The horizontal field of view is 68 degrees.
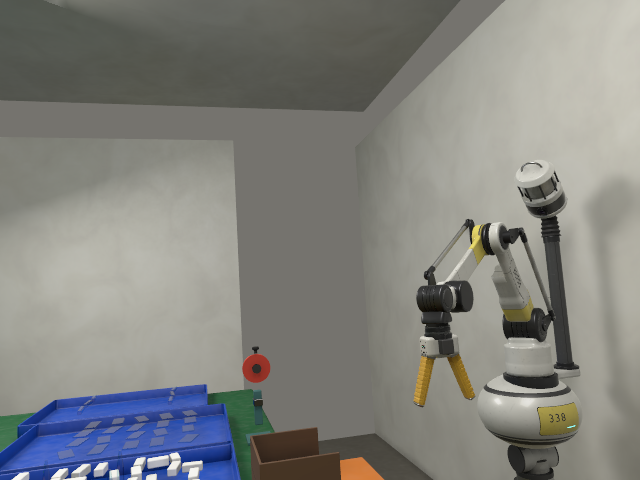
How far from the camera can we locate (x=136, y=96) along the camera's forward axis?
3.912 meters

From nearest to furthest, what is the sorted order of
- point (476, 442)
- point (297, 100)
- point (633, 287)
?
point (633, 287), point (476, 442), point (297, 100)

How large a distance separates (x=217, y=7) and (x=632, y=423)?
9.266ft

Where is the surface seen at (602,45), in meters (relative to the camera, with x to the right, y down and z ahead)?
(1.024, -0.705, 1.735)

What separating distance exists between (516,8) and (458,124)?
26.33 inches

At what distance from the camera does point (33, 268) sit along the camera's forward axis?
3.612 metres

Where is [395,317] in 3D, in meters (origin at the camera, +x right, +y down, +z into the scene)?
(0.583, 0.598, 3.696)

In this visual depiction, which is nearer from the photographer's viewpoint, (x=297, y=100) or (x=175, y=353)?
(x=175, y=353)

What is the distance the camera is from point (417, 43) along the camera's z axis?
3.327 meters

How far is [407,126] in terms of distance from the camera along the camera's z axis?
336.6cm

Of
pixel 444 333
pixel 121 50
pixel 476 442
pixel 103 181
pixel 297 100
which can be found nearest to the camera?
pixel 444 333

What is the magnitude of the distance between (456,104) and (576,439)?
1.781 metres

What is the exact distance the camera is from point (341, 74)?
3.738 m

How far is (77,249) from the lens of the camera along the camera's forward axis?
369.9 cm

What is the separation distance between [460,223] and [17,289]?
3.205m

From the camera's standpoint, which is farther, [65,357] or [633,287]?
[65,357]

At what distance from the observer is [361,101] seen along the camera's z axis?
4.308 metres

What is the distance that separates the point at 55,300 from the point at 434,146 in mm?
2978

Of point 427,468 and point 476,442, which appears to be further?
point 427,468

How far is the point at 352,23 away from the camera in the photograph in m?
3.024

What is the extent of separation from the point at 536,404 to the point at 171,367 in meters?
2.940

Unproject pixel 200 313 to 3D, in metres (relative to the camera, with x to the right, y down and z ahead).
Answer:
(-0.964, 0.593, 3.861)

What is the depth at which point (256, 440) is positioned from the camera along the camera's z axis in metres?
1.240
